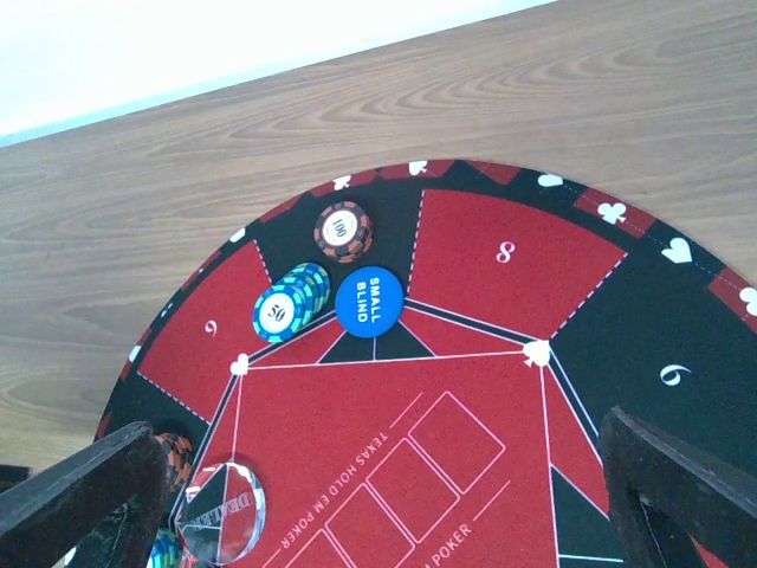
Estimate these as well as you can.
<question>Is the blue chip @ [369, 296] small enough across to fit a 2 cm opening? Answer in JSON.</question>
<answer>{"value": false}</answer>
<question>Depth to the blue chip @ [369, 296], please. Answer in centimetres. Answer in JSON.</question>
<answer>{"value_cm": 30.7}</answer>
